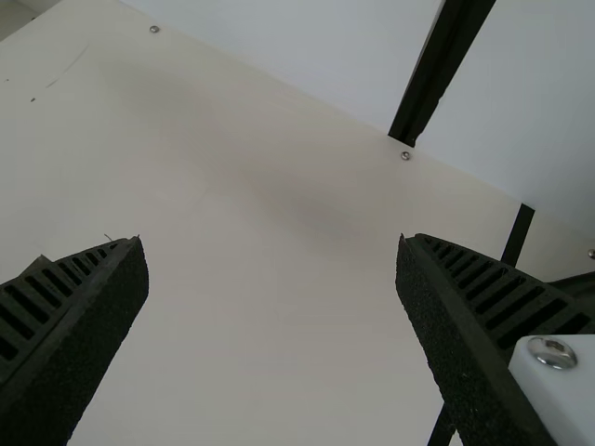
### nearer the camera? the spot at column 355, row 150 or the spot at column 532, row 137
the spot at column 532, row 137

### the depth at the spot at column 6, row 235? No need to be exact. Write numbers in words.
forty-one centimetres

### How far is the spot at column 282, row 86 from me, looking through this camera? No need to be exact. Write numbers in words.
fifty-three centimetres

